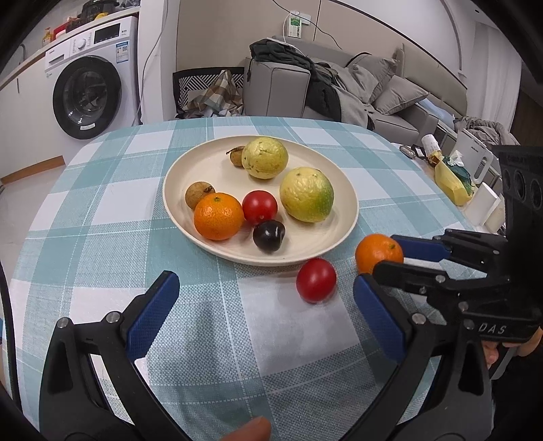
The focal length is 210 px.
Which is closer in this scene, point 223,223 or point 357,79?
point 223,223

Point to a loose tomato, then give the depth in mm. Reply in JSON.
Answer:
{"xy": [316, 279], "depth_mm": 132}

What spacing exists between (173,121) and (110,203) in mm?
239

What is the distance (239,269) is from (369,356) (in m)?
0.125

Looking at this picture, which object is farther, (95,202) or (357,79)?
(357,79)

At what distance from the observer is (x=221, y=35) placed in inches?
40.97

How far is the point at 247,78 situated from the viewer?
1.147 metres

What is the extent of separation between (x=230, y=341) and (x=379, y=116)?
4.415 ft

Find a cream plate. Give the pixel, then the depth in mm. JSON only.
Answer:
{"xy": [190, 163], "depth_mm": 225}

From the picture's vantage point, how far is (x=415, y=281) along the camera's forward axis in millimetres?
101

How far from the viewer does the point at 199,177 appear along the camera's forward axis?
0.737 ft

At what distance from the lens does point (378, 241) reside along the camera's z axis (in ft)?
0.455

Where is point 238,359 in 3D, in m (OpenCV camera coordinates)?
(-0.017, 0.094, 0.109)

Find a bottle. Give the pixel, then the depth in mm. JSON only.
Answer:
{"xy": [431, 145], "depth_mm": 563}

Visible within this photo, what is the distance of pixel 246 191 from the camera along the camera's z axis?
0.222m

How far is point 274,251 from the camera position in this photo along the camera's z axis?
16.3 cm

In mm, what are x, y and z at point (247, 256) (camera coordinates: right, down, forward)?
(-14, 34, 162)

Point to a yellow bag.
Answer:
(449,181)

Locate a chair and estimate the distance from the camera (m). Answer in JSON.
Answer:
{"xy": [207, 91], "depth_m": 1.247}

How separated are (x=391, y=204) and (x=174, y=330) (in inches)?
11.15

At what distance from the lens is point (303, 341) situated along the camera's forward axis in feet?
0.402

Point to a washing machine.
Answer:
(88, 88)

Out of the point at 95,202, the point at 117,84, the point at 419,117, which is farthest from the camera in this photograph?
the point at 419,117
